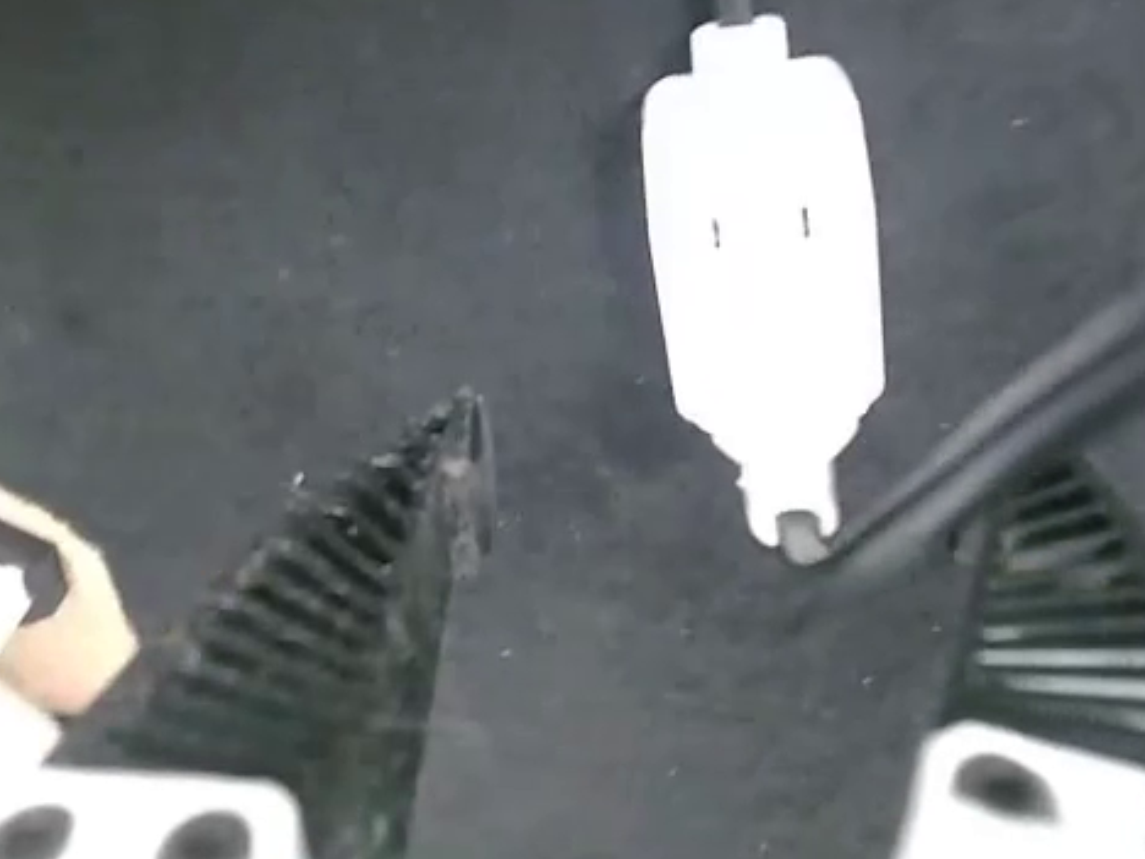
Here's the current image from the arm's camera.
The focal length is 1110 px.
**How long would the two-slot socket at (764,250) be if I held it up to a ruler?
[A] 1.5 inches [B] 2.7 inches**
B

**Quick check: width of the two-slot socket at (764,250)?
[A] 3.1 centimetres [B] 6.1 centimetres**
A

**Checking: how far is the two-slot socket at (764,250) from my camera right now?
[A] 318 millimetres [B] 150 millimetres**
B

